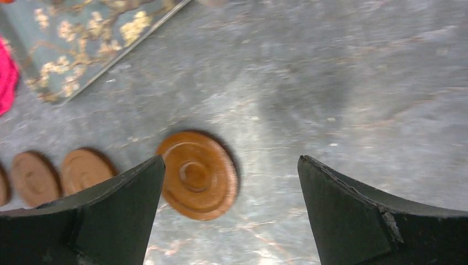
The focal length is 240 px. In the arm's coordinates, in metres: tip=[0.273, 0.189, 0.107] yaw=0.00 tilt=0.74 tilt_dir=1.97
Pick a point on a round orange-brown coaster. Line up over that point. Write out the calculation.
Round orange-brown coaster: pixel (86, 168)
Where the gripper would land: (264, 129)
Gap right in the picture ≈ -0.255 m
Gap up in the picture ≈ -0.073 m
Picture right, in the arm's axes = (cos(yaw), sin(yaw)) = (cos(0.00), sin(0.00)) = (1.000, 0.000)
Picture up, in the arm's axes = (-sin(yaw), cos(yaw)) = (0.000, 1.000)
Move = gap right · picture right + gap up · picture up = -0.255 · (1.000, 0.000) + (-0.073) · (0.000, 1.000) = (-0.255, -0.073) m
Goal = tip + move = (0.273, 0.189) + (-0.255, -0.073) = (0.018, 0.116) m
Distance to move = √((-0.255)² + (-0.073)²) = 0.265 m
Lined up before moving (within 0.02 m)? 0.265 ≥ 0.02, so no
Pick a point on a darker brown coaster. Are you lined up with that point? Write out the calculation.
Darker brown coaster: pixel (200, 178)
Where the gripper would land: (264, 129)
Gap right in the picture ≈ -0.073 m
Gap up in the picture ≈ -0.061 m
Picture right, in the arm's axes = (cos(yaw), sin(yaw)) = (cos(0.00), sin(0.00)) = (1.000, 0.000)
Picture up, in the arm's axes = (-sin(yaw), cos(yaw)) = (0.000, 1.000)
Move = gap right · picture right + gap up · picture up = -0.073 · (1.000, 0.000) + (-0.061) · (0.000, 1.000) = (-0.073, -0.061) m
Goal = tip + move = (0.273, 0.189) + (-0.073, -0.061) = (0.200, 0.128) m
Distance to move = √((-0.073)² + (-0.061)²) = 0.095 m
Lined up (within 0.02 m)? 0.095 ≥ 0.02, so no
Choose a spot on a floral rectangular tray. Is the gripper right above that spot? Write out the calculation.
Floral rectangular tray: pixel (69, 37)
Where the gripper would land: (264, 129)
Gap right in the picture ≈ -0.250 m
Gap up in the picture ≈ 0.103 m
Picture right, in the arm's axes = (cos(yaw), sin(yaw)) = (cos(0.00), sin(0.00)) = (1.000, 0.000)
Picture up, in the arm's axes = (-sin(yaw), cos(yaw)) = (0.000, 1.000)
Move = gap right · picture right + gap up · picture up = -0.250 · (1.000, 0.000) + 0.103 · (0.000, 1.000) = (-0.250, 0.103) m
Goal = tip + move = (0.273, 0.189) + (-0.250, 0.103) = (0.023, 0.292) m
Distance to move = √((-0.250)² + 0.103²) = 0.270 m
Lined up (within 0.02 m)? 0.270 ≥ 0.02, so no
